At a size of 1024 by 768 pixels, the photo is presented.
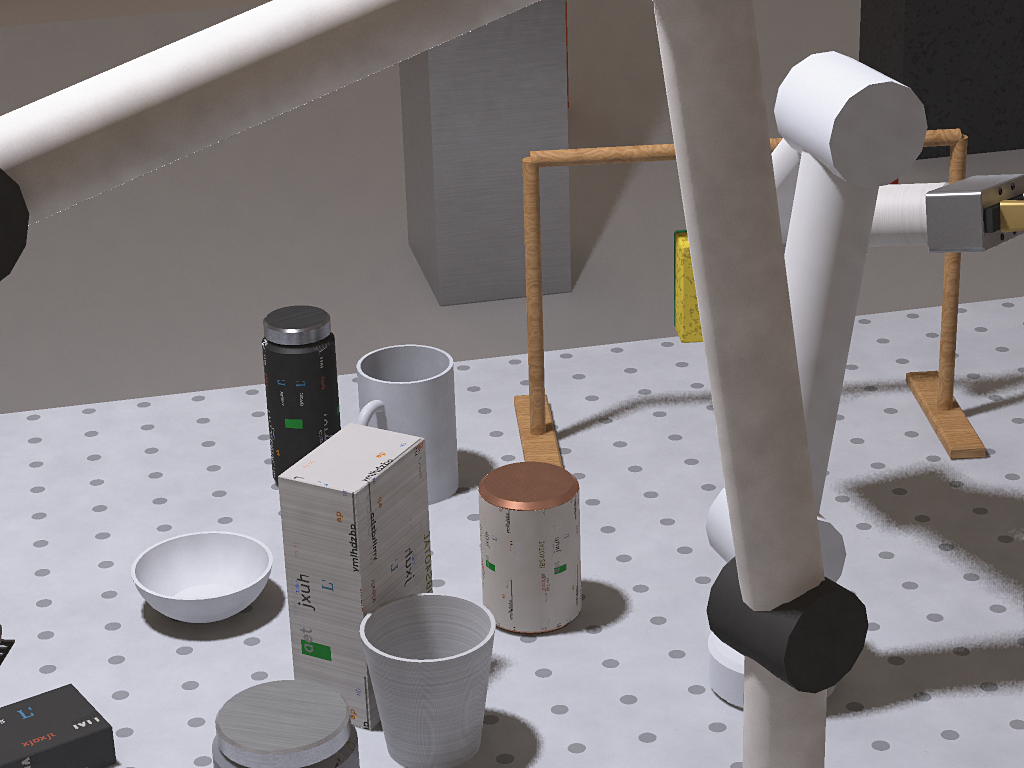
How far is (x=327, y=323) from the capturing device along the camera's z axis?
183.1cm

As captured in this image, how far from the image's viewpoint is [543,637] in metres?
1.651

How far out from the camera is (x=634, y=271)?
13.683ft

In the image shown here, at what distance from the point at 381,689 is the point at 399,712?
1.9 cm

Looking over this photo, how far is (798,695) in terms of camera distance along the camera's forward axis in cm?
133.8

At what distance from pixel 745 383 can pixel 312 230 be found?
324.4cm

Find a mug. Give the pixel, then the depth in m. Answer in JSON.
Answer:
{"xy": [414, 406], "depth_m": 1.810}

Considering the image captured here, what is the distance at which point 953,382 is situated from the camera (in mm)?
1950

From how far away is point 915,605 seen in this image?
1.677 meters

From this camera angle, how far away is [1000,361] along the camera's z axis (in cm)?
207.9

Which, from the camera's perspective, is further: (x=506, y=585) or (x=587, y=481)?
(x=587, y=481)

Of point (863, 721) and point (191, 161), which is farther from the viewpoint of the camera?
point (191, 161)

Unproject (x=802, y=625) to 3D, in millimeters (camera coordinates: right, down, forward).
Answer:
(169, 140, 1300)

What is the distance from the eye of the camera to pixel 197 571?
5.692 feet

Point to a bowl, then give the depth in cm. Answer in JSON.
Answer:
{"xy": [202, 575], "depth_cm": 173.4}

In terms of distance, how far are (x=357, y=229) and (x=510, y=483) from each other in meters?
2.824

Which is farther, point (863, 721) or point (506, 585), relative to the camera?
point (506, 585)

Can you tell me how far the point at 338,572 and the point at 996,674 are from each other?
1.554ft

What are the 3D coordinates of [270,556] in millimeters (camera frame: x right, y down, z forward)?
(-183, 131, 1700)
